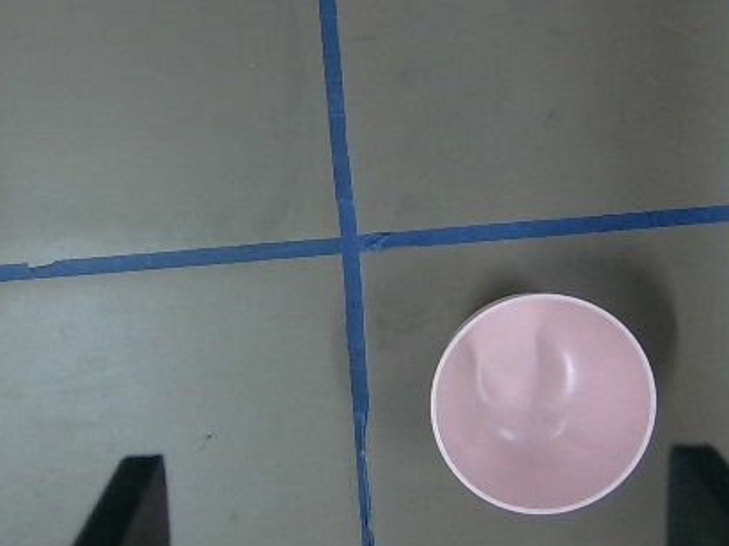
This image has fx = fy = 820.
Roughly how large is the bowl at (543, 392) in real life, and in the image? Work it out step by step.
Physical size ≈ 11.8 cm
Edges: (431, 404), (655, 404)
Size in pixels = 655 − 431 = 224 px
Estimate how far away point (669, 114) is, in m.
0.478
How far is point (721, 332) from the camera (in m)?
0.487
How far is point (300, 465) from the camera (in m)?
0.493
